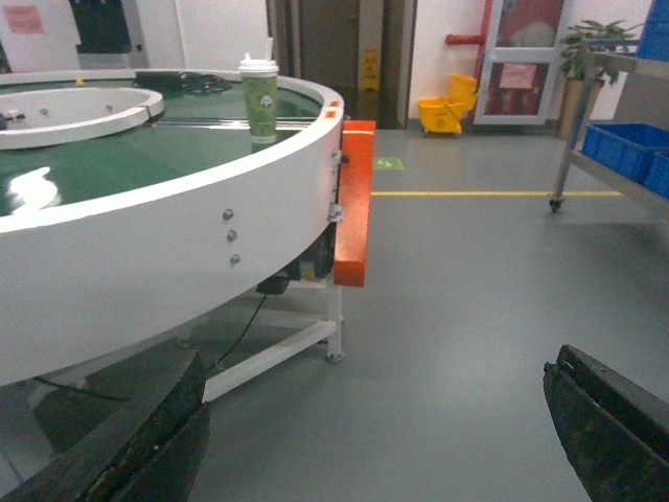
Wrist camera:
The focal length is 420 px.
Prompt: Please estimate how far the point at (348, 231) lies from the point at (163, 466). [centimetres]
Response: Approximately 101.9cm

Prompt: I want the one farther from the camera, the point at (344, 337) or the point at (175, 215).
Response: The point at (344, 337)

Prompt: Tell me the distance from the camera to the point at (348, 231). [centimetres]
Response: Approximately 109.1cm

